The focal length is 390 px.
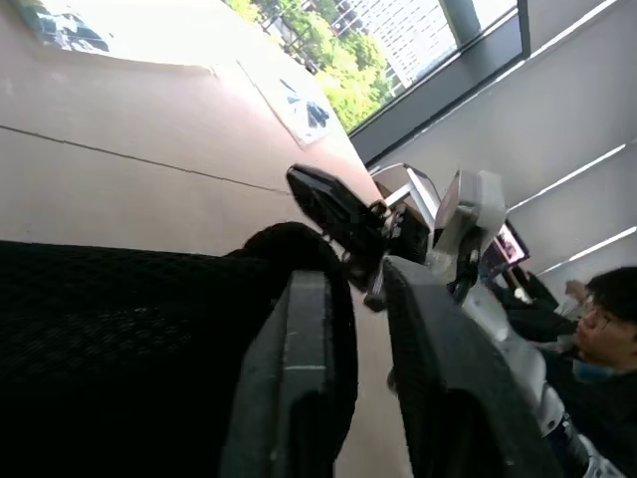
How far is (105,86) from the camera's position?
30.0cm

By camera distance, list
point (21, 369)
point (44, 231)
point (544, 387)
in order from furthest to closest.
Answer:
1. point (544, 387)
2. point (44, 231)
3. point (21, 369)

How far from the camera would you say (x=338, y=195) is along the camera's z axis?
26.6 cm

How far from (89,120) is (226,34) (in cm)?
39.8

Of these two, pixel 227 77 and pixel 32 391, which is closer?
pixel 32 391

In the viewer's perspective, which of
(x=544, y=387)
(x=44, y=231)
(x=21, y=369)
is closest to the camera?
(x=21, y=369)

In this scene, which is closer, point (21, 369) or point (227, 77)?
point (21, 369)

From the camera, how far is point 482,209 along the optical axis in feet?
0.76

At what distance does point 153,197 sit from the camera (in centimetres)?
27.9

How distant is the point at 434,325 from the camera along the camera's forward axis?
68mm

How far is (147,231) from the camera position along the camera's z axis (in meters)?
0.26

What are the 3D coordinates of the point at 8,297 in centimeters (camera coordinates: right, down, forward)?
(-7.5, 1.3, 9.3)

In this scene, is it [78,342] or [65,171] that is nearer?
[78,342]

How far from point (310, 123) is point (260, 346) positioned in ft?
2.17

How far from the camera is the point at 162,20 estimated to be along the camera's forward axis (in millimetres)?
436

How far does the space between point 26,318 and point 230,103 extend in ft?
1.40

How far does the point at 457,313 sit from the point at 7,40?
0.32 m

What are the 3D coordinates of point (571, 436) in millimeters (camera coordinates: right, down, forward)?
(220, 168, 338)

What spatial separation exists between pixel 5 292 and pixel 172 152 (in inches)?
9.92

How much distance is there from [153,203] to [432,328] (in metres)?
0.25

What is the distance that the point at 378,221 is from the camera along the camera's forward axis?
28.1cm

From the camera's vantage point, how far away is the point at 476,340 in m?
0.07

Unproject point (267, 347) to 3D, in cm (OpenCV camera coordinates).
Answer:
(-0.9, 1.8, 6.8)
